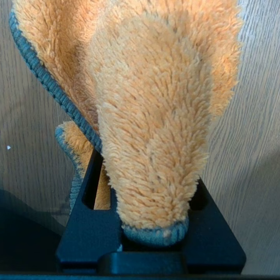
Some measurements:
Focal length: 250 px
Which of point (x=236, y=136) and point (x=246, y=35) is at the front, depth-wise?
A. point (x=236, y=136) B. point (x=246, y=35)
B.
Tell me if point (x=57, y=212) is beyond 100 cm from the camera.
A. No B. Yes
A.
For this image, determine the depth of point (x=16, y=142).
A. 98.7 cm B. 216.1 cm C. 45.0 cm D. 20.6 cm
C.
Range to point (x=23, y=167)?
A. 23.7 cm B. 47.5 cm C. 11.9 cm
B.
